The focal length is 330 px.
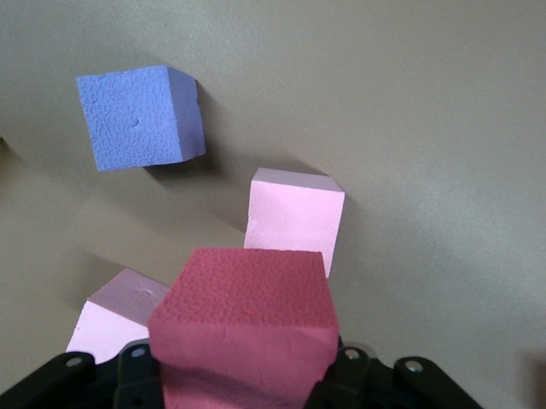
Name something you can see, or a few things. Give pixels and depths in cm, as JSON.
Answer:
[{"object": "dark red cube", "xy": [247, 323], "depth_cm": 10.0}, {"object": "blue-violet cube", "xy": [140, 117], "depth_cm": 20.5}]

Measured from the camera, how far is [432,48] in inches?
9.56

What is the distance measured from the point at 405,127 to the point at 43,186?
12.00 inches

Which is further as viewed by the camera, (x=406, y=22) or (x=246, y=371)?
(x=406, y=22)

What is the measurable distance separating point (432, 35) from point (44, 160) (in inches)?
12.74

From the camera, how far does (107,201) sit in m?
0.28

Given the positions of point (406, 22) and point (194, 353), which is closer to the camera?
point (194, 353)

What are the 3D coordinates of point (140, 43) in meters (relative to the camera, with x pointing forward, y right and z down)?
(0.251, -0.104, -0.126)

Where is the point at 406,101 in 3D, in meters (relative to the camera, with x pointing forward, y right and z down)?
(0.252, 0.100, -0.082)

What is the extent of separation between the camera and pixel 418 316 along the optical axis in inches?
11.57

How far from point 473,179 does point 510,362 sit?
0.586ft

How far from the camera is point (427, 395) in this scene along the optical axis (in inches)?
3.47

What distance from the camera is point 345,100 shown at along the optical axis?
0.833 ft

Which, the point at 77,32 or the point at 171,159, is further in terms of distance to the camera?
the point at 77,32

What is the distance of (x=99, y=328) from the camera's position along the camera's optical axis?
24.3 cm

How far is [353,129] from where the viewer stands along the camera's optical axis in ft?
0.85

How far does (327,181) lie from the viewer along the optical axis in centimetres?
24.2

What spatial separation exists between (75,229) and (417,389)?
294 mm
